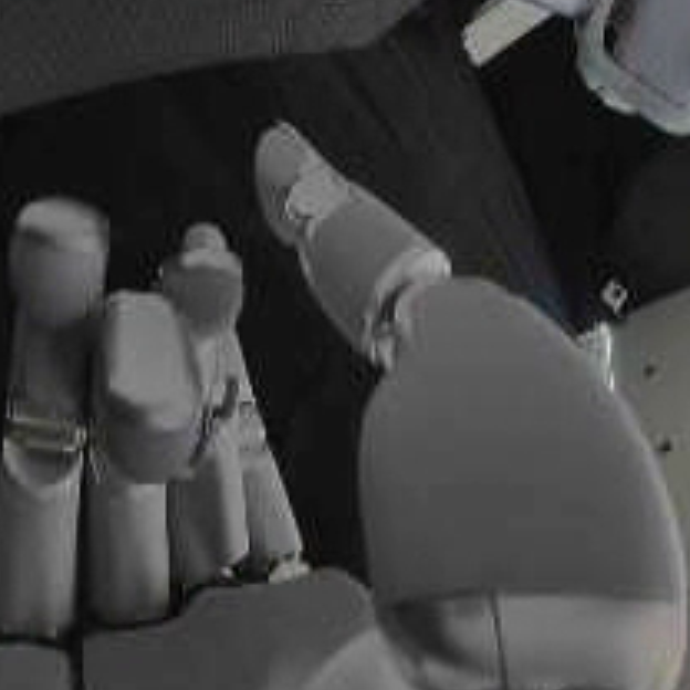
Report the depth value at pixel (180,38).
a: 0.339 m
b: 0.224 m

a

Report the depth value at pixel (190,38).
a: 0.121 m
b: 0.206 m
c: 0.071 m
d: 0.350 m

d

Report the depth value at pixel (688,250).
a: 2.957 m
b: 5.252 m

a

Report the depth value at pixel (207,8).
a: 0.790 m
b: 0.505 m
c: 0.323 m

c

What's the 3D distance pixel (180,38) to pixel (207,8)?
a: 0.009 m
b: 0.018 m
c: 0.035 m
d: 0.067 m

c

